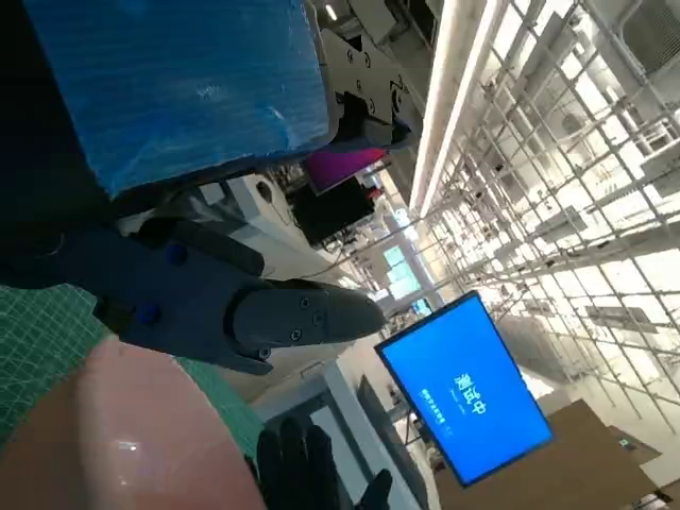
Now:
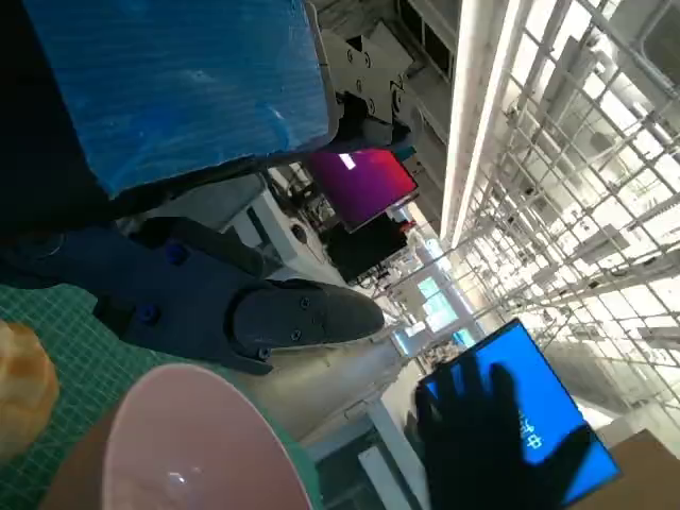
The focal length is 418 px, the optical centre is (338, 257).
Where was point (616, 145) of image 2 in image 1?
[586, 128]
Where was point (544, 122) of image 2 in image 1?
[520, 99]
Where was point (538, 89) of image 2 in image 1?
[517, 65]
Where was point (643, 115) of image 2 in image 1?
[614, 100]
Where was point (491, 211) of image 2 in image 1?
[461, 185]
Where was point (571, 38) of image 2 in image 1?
[554, 14]
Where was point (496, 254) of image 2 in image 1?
[462, 228]
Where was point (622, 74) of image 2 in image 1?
[599, 57]
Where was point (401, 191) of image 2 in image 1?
[374, 157]
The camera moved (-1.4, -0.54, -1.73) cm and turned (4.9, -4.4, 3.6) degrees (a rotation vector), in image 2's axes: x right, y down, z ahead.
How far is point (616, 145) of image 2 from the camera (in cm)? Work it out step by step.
Match in image 1: (586, 128)
Lens distortion: small
With the camera's turn undone = (586, 128) rotated by (-4.9, 4.4, -3.6) degrees = (617, 144)
Disparity in x = 617 - 616 = 1 px, too small to triangulate
Depth by eye ≈ 337.2 cm
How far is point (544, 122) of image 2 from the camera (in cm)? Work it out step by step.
Match in image 1: (520, 99)
Lens distortion: small
With the camera's turn undone = (520, 99) rotated by (-4.9, 4.4, -3.6) degrees = (544, 122)
Disparity in x = 544 - 544 = 0 px, too small to triangulate
Depth by eye ≈ 407.1 cm
